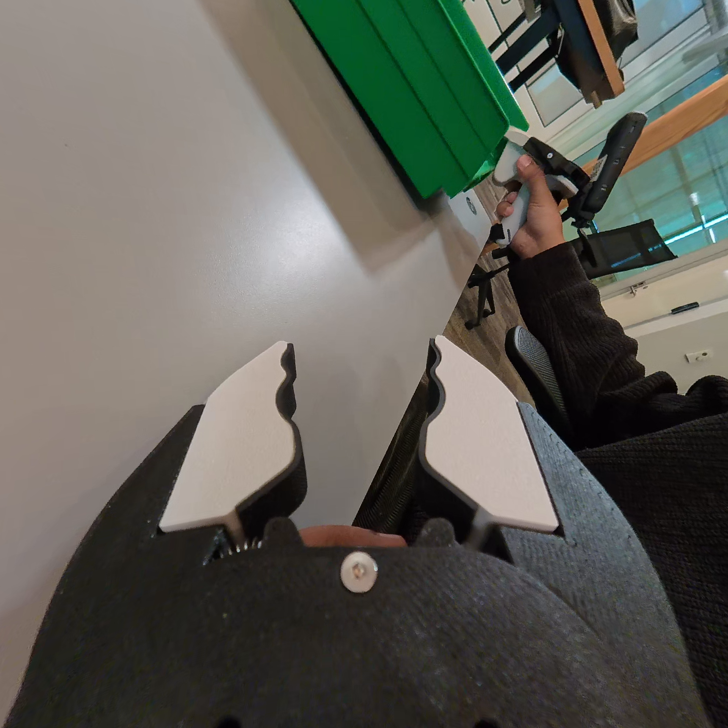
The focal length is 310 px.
<question>Distance, the point at (577, 239) to the point at (705, 320), in centimetres? No need to be exact. Don't use digits.</question>
<answer>One hundred twenty-eight centimetres.</answer>
<question>Looking at this photo, what's the depth of the point at (705, 320), in centimetres? No need to be exact. Don't use digits.</question>
<answer>Two hundred twenty-two centimetres.</answer>
<question>Quick one: the point at (577, 239) or the point at (637, 532), which is farther out from the camera?</question>
<answer>The point at (577, 239).</answer>
<question>Is the point at (367, 225) out past 40 centimetres from the camera? True or false?</question>
<answer>False.</answer>
<question>Compute the depth of the point at (284, 535) in camera coordinates. [centimetres] No need to be exact. Don't use digits.</question>
<answer>Six centimetres.</answer>
<question>Next: the point at (716, 334) or the point at (155, 699), which is closer to the camera?</question>
<answer>The point at (155, 699).</answer>
<question>How much is the distance from the point at (637, 532) to the point at (155, 699), in centimetres? No need to be exact. Don't use digits.</question>
<answer>Twenty-nine centimetres.</answer>
